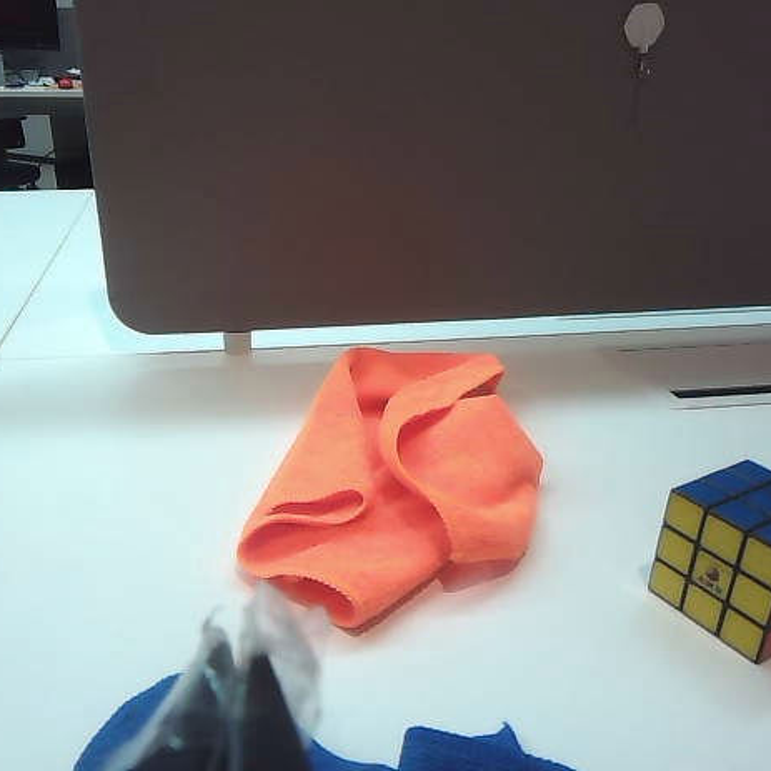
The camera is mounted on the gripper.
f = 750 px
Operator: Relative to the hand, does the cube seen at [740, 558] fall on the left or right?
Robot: Confirmed: right.
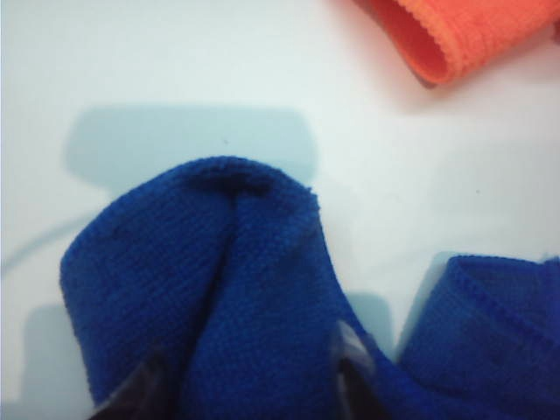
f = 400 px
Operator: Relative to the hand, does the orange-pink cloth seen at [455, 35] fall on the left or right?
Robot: Confirmed: right.
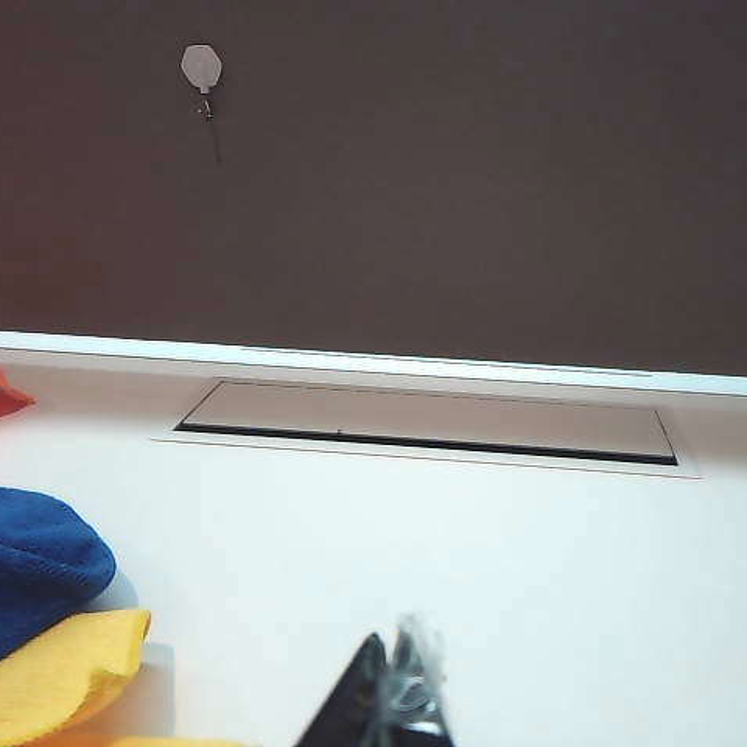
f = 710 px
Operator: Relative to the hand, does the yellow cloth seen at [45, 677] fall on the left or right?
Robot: Confirmed: left.
